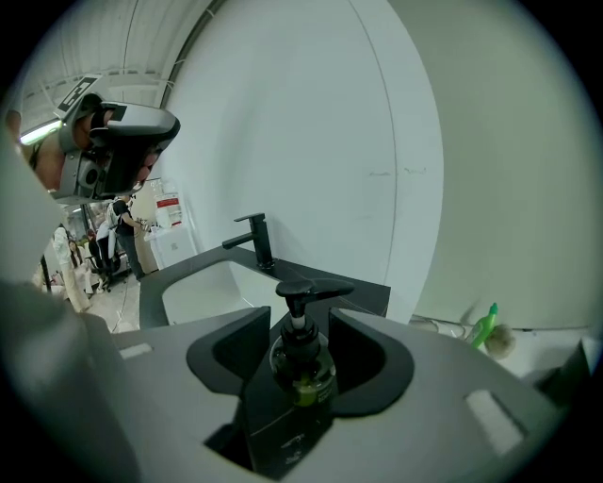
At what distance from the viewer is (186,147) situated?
830 millimetres

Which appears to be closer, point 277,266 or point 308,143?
point 308,143

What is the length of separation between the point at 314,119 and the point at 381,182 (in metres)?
0.23

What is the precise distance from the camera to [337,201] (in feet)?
1.10

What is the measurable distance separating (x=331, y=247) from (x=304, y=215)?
0.12 metres

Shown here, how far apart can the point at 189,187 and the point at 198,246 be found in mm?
602

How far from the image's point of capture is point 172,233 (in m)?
1.02

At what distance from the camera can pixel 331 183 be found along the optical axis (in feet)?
1.08

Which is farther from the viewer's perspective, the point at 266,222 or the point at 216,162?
the point at 216,162

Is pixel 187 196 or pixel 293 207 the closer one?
pixel 293 207

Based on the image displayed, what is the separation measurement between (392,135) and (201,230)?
4.308 feet

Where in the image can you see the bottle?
[302,362]

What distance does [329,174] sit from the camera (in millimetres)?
324

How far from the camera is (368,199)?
0.29 metres

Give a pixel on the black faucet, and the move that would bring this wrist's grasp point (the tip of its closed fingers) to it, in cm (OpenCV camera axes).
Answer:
(255, 241), offset (-14.4, -4.6, 35.4)

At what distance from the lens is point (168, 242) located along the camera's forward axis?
38.81 inches

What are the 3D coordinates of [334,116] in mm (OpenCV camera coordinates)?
(77, -282, 263)

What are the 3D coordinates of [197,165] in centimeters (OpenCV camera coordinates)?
(-68.9, -48.7, 75.9)

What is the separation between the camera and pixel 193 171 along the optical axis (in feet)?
2.69
